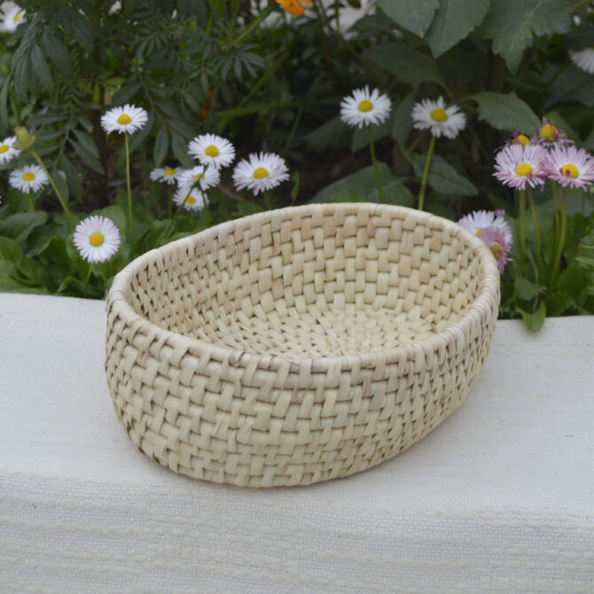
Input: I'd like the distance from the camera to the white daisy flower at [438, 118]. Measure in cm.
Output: 77.8 centimetres
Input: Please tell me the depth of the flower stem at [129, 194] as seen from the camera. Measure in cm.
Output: 71.9 centimetres
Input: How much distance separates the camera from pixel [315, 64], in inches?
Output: 39.8 inches
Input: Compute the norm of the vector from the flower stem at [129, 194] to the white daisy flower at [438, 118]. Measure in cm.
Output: 20.1 centimetres
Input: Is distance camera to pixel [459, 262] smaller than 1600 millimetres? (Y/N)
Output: Y
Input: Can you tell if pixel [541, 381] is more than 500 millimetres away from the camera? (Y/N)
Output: Y
